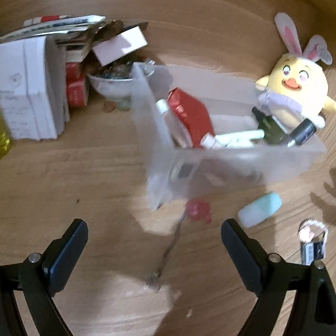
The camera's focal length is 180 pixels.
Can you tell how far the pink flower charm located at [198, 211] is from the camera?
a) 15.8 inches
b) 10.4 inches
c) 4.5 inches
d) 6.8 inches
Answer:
d
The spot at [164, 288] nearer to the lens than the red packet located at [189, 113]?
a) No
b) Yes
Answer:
b
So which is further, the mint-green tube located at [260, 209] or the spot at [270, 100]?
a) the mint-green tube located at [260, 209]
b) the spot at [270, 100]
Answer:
b
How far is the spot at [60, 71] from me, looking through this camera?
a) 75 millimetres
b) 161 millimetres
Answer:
b
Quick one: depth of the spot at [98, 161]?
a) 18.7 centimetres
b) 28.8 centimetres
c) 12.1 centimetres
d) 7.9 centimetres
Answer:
a
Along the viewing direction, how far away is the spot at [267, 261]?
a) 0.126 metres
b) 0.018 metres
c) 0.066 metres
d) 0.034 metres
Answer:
c
